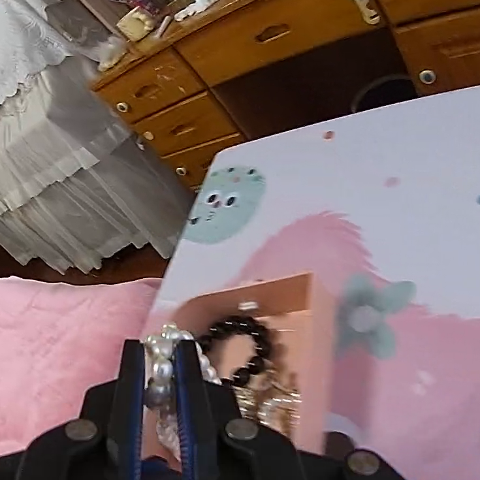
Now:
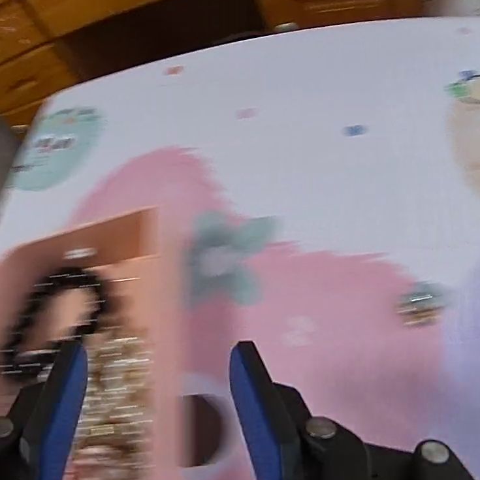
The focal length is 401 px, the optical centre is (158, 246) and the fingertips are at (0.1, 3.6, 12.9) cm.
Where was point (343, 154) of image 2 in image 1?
[470, 224]
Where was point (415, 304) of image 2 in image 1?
out of view
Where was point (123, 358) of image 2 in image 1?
[277, 397]
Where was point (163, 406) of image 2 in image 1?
[307, 438]
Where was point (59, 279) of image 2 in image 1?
[228, 325]
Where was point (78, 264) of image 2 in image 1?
[245, 314]
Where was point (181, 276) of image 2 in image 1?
[330, 330]
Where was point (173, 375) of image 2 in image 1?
[318, 414]
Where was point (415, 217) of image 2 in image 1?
out of view
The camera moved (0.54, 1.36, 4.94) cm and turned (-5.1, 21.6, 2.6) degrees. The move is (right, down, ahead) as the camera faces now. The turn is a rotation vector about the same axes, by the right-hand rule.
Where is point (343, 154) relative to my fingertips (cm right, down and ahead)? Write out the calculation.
In image 1: (470, 224)
Lens distortion: too large to triangulate
Depth ≈ 24.8 cm
Right of the camera ≈ 12.6 cm
Down from the camera ≈ -6.3 cm
Offset = (right, down, depth) − fingertips = (12.6, -6.3, 24.8) − (0.1, 3.6, 12.9) = (12.5, -9.9, 11.9) cm
Would the fingertips close on that exact spot? no
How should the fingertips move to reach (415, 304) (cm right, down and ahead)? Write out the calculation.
In image 1: out of view, so can't triangulate
Depth ≈ 18.3 cm
Right of the camera ≈ 13.9 cm
Down from the camera ≈ 3.1 cm
Offset = (right, down, depth) − fingertips = (13.9, 3.1, 18.3) − (0.1, 3.6, 12.9) = (13.8, -0.5, 5.4) cm
Would the fingertips close on that exact spot? no
